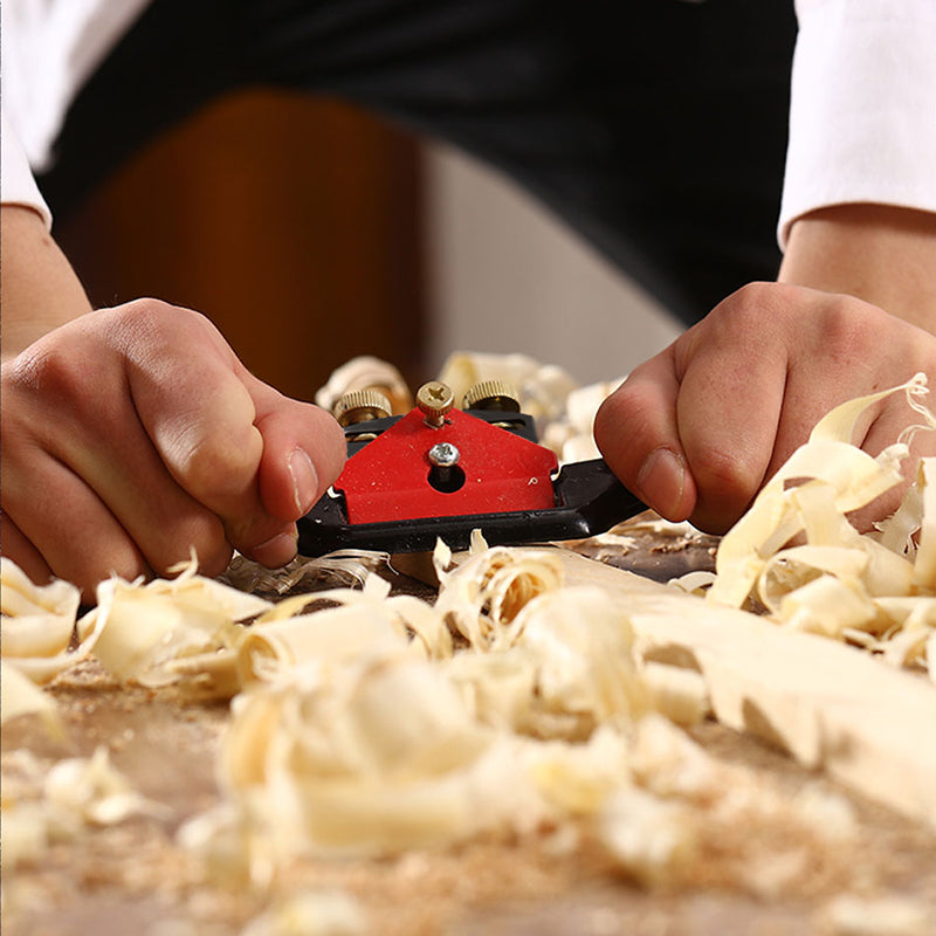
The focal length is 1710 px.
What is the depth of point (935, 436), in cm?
46.6
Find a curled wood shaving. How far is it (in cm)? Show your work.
Position in the image: (166, 624)
Endpoints: (80, 631), (269, 603)
Size in the image = sqrt((269 - 80)**2 + (631 - 603)**2) = 191 px
Actual size ~ 4.3 cm
Distance = focal length * actual size / size in the image = 1710 * 4.3 / 191 = 38.5 cm
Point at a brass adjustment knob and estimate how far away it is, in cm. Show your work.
Position in the image: (493, 397)
Endpoints: (465, 396), (518, 398)
Size in the image = sqrt((518 - 465)**2 + (398 - 396)**2) = 53 px
Actual size ~ 1.6 cm
Distance = focal length * actual size / size in the image = 1710 * 1.6 / 53 = 51.6 cm
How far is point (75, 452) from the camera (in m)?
0.434
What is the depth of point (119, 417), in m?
0.429
